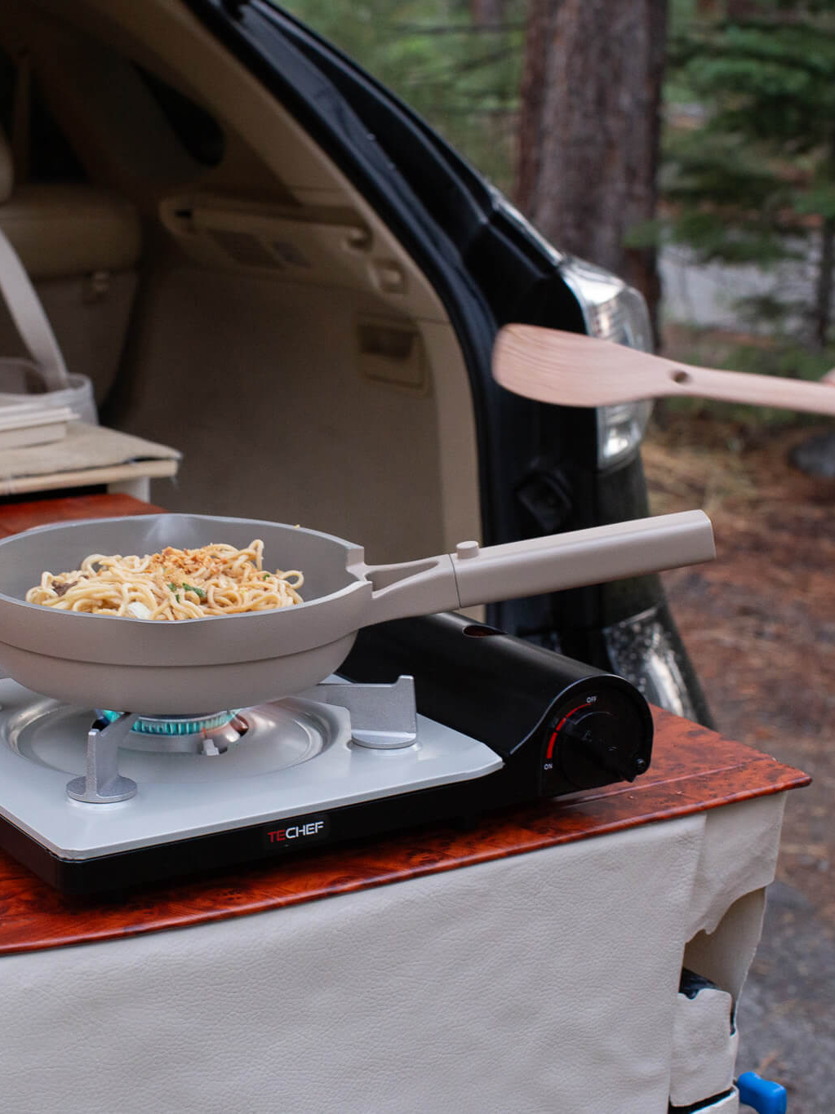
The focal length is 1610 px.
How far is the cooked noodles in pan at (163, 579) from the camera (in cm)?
123.4
